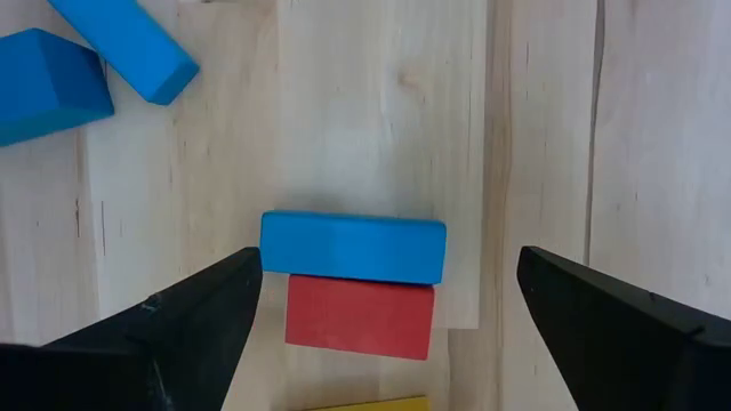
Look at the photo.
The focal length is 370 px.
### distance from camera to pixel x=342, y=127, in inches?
approximately 6.3 inches

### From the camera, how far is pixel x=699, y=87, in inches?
approximately 5.9 inches

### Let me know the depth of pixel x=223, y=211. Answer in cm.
approximately 16.8 centimeters

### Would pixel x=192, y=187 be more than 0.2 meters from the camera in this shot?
no

